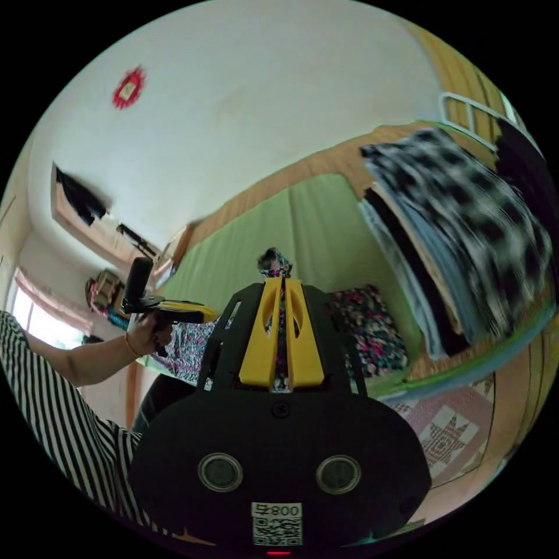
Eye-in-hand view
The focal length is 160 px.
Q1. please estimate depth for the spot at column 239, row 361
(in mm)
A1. 64 mm.

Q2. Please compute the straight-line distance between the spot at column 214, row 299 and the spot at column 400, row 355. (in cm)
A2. 45.2 cm.

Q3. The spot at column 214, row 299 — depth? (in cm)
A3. 45.1 cm.

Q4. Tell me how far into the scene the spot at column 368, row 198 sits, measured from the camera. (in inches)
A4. 10.2 in.

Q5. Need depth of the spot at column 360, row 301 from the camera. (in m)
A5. 0.240 m.

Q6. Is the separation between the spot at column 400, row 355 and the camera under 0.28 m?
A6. Yes.

